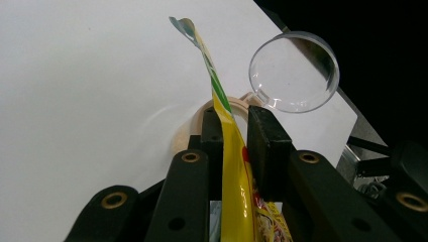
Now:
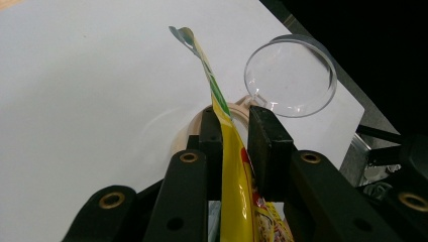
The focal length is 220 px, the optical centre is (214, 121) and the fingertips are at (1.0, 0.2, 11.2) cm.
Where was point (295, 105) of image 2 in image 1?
[297, 101]
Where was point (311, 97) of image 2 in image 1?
[313, 94]
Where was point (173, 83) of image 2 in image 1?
[174, 79]
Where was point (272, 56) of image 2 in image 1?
[275, 53]
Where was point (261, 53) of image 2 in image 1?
[266, 49]
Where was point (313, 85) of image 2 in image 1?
[314, 82]
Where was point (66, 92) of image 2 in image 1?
[67, 83]
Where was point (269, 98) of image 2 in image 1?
[271, 94]
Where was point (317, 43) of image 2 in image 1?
[321, 40]
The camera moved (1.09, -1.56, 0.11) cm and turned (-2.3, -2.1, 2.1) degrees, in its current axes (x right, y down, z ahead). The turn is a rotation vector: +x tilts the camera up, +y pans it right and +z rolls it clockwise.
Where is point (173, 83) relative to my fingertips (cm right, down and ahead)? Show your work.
Match in image 1: (174, 79)
Lens distortion: small, but the point shifts too little to triangulate reliably
Depth by eye ~ 31.3 cm
Right of the camera = (x - centre x) * depth / focal length = (173 - 214) * 31.3 / 220 = -5.8 cm
Down from the camera = (y - centre y) * depth / focal length = (83 - 121) * 31.3 / 220 = -5.4 cm
From the fingertips = (right, down, depth) - fingertips = (-5.8, -5.4, 31.3) - (1.0, 0.2, 11.2) = (-6.8, -5.6, 20.1) cm
If I closed now, would that point be between the fingertips? no
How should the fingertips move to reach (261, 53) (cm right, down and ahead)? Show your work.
Match in image 1: (266, 49)
Lens distortion: small
With the camera's turn undone = (266, 49) rotated by (2.3, 2.1, -2.1) degrees = (272, 36)
Disparity in y = 36 - 53 = -17 px
Pixels from centre = 36 - 121 = -85 px
Depth = (focal length * move down - pixels from centre * move ahead) / disparity = (220 * (-1.56) - (-85) * 0.11) / (-17) = (-343.2 - (-9.35)) / (-17) = -333.85 / (-17) = 19.6 cm
Right of the camera = (x - centre x) * depth / focal length = (261 - 214) * 19.6 / 220 = 4.2 cm
Down from the camera = (y - centre y) * depth / focal length = (53 - 121) * 19.6 / 220 = -6.1 cm
From the fingertips = (right, down, depth) - fingertips = (4.2, -6.1, 19.6) - (1.0, 0.2, 11.2) = (3.2, -6.3, 8.4) cm
If I closed now, would that point be between the fingertips? no
